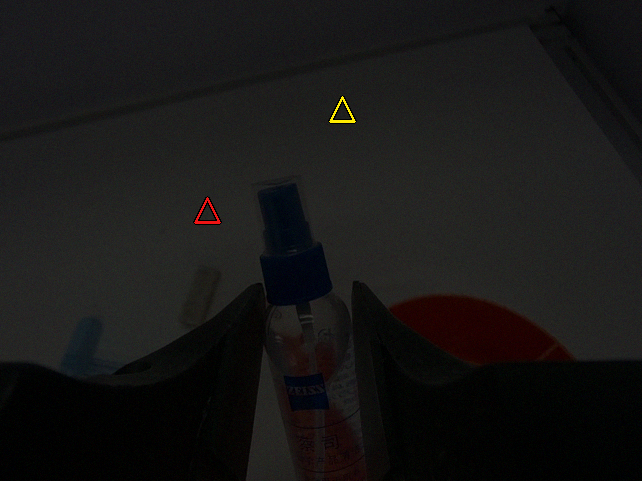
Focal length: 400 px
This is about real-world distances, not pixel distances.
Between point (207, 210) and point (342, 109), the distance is 188 mm.
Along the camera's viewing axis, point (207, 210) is 402 mm out.
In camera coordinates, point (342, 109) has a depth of 447 mm.
